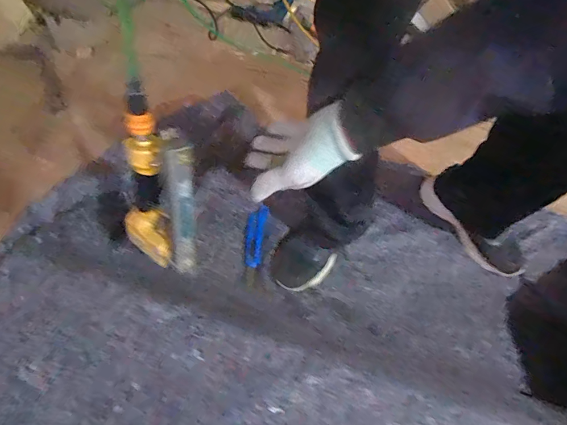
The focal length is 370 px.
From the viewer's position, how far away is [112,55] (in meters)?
1.176

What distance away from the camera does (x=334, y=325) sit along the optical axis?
67.0 cm

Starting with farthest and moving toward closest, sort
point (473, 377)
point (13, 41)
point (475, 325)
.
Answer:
point (13, 41), point (475, 325), point (473, 377)

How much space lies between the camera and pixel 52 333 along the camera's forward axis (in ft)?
1.616

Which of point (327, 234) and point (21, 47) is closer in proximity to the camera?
point (327, 234)

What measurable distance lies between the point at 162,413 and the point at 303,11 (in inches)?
51.44

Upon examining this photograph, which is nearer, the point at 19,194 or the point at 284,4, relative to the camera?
the point at 19,194

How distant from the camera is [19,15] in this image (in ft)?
4.058

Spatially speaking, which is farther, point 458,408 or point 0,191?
point 0,191

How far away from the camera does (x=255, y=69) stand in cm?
118.2

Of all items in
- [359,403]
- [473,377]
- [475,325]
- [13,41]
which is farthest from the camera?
[13,41]

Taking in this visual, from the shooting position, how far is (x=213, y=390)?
463 millimetres

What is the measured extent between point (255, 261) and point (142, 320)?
0.305m

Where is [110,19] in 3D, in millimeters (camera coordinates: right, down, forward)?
(-562, -628, 1194)

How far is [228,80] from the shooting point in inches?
51.84

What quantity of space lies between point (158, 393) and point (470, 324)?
590mm

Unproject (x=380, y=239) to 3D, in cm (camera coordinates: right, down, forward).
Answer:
(22.1, 6.1, 83.7)

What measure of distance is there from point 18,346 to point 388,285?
2.092 ft

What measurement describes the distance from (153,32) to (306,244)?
968 millimetres

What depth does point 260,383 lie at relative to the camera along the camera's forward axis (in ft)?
1.538

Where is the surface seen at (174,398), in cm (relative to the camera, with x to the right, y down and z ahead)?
(-13.5, 23.1, 45.7)

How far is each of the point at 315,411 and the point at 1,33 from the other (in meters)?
1.460

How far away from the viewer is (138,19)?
4.060 feet
